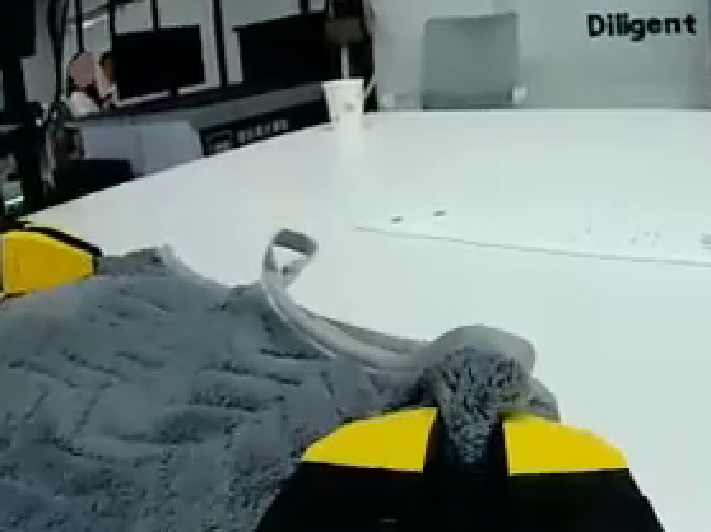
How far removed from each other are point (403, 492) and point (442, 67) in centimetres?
242.7

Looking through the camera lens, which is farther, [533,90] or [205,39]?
[205,39]

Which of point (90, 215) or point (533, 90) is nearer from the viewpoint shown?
point (90, 215)

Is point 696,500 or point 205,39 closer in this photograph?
point 696,500

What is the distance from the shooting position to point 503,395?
0.115 meters

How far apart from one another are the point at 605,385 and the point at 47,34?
665.1 centimetres

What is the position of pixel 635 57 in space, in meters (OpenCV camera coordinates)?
(1.293, -0.949, 2.124)

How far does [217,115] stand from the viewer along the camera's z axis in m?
2.181

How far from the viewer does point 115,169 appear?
2456mm

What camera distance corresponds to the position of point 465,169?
1.801ft

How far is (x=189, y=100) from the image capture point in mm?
2493

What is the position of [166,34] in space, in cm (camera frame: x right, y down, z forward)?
(-110.2, -122.9, 269.5)

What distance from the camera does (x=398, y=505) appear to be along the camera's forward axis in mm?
79

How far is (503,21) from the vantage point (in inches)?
82.93

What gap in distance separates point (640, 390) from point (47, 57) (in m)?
6.591

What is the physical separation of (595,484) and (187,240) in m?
0.410

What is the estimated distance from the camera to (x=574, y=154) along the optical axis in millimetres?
554
